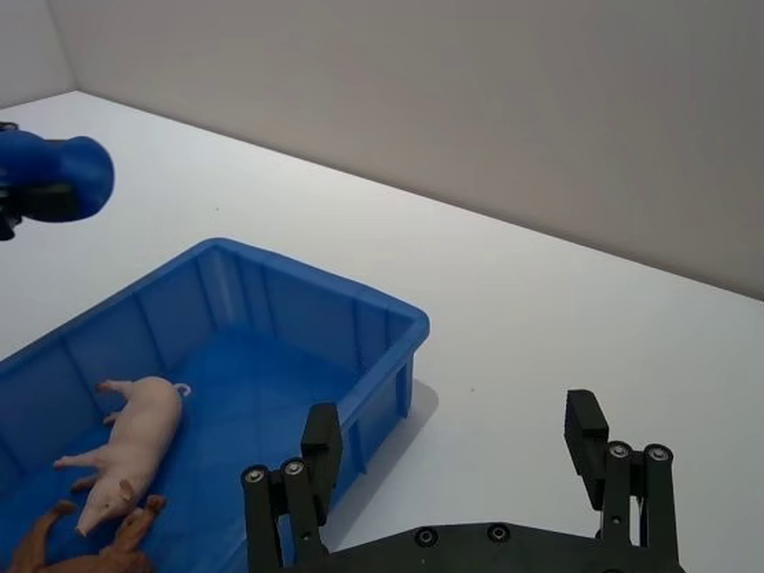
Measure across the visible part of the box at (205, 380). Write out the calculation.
Physical span ≈ 19.4 cm
Edges: (159, 563), (241, 243)
Apparent span = sqrt((241 - 159)^2 + (563 - 243)^2) = 330 px
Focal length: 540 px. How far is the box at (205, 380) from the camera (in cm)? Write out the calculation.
Distance = focal length * physical span / apparent span = 540 * 19.4 / 330 = 31.7 cm
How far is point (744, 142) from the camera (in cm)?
41.5
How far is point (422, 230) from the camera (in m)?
0.54
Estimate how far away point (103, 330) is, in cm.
31.2
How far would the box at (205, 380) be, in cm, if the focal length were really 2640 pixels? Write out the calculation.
Distance = focal length * physical span / apparent span = 2640 * 19.4 / 330 = 155.2 cm
